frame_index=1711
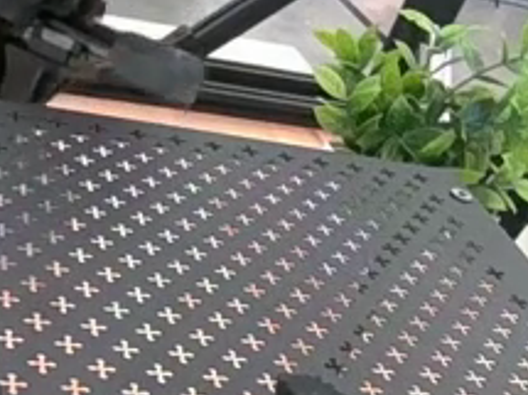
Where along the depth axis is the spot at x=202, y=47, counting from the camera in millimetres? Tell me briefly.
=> Around 637 mm.
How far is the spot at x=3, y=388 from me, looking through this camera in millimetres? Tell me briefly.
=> Looks like 182 mm.
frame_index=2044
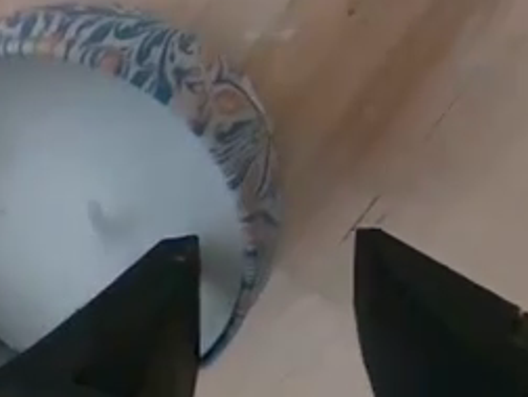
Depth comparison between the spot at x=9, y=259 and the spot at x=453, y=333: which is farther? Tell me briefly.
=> The farther one is the spot at x=9, y=259.
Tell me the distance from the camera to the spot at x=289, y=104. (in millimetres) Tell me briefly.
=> Roughly 120 mm from the viewpoint.
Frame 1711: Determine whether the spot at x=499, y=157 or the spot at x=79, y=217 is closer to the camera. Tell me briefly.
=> The spot at x=79, y=217, it seems.
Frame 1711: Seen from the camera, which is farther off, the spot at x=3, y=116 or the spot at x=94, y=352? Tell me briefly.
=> The spot at x=3, y=116 is deeper.
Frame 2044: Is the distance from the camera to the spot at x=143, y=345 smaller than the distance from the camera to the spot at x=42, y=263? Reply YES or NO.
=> YES.
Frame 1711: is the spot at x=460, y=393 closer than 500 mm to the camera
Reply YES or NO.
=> YES.
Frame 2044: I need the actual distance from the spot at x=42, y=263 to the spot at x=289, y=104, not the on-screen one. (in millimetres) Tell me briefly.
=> About 55 mm, straight-line.
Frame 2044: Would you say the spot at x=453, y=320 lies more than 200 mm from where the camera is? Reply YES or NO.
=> NO.
